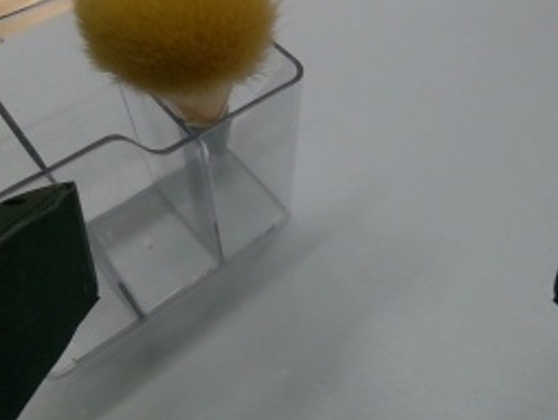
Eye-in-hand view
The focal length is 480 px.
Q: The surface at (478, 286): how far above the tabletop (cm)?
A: It's 0.0 cm up.
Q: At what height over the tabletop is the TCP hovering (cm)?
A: I'd estimate 10.3 cm.
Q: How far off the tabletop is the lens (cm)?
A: The camera is at 19.4 cm.
